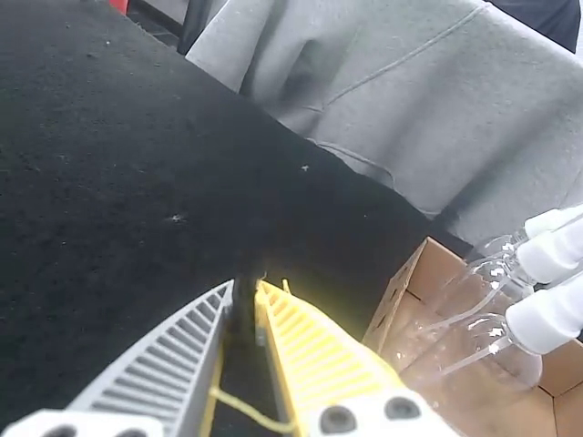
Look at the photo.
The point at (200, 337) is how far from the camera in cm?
10.6
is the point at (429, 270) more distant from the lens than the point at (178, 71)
no
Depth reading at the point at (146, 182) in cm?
30.5
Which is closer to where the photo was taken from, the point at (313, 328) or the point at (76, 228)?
point at (313, 328)
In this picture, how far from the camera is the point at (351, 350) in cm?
9.9
